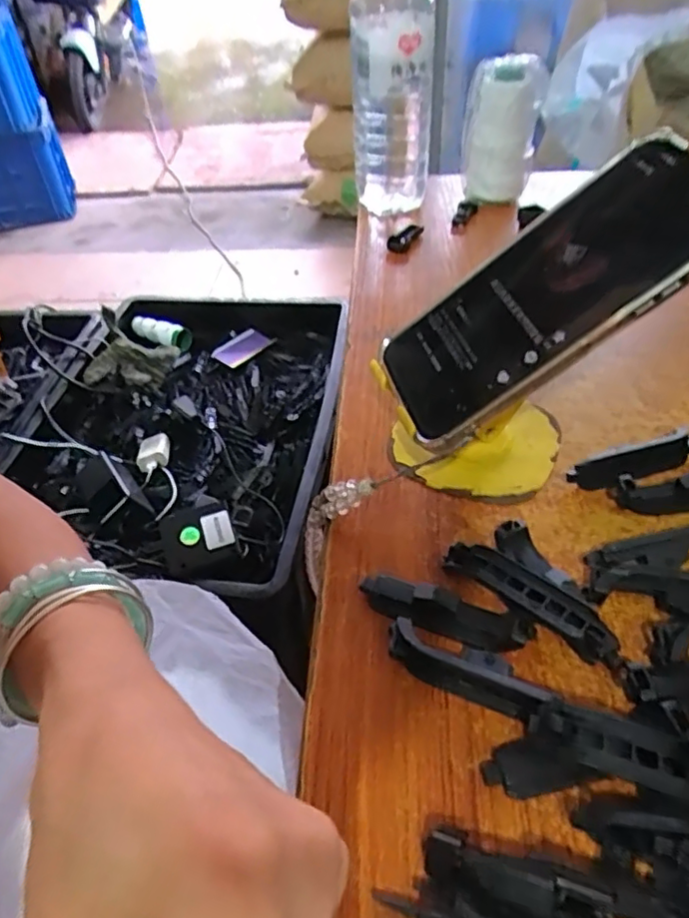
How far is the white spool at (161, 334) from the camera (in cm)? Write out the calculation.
Edges: (130, 324), (192, 342)
Real size ≈ 11.1 cm
Apparent size = √((192 − 130)² + (342 − 324)²) = 65 px
Focal length ≈ 600 px
Depth = focal length × real size / apparent size = 600 × 11.1 / 65 = 102.5 cm
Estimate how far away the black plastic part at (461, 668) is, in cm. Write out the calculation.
Edges: (389, 638), (537, 711)
Real size ≈ 6.7 cm
Apparent size = √((537 − 389)² + (711 − 638)²) = 165 px
Depth = focal length × real size / apparent size = 600 × 6.7 / 165 = 24.4 cm
